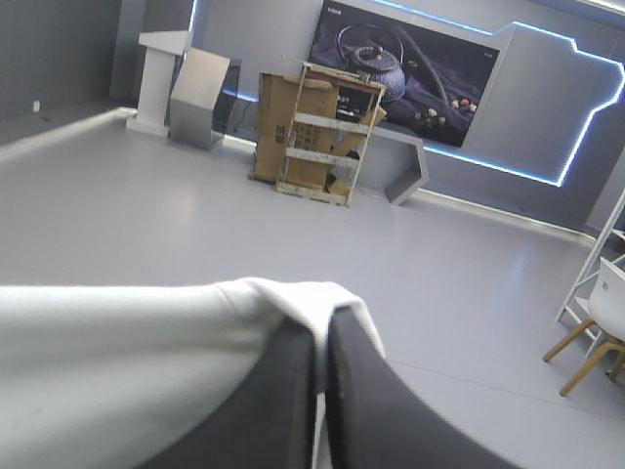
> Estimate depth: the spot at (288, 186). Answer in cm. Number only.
349.5
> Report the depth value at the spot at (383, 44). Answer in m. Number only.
4.343
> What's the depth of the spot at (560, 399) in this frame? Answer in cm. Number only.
216.7
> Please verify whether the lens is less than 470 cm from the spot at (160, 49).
yes
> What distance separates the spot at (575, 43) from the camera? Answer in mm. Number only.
4350
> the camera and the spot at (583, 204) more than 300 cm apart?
yes
